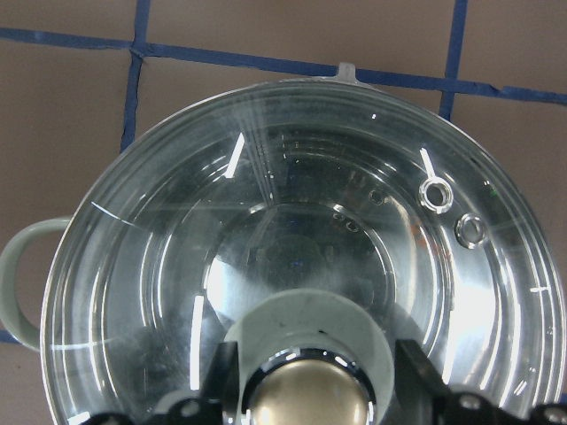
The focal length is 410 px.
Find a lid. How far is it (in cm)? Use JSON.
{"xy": [251, 201], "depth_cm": 21.6}
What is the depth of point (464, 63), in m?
0.31
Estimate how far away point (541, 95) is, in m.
0.32
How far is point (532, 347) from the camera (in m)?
0.19
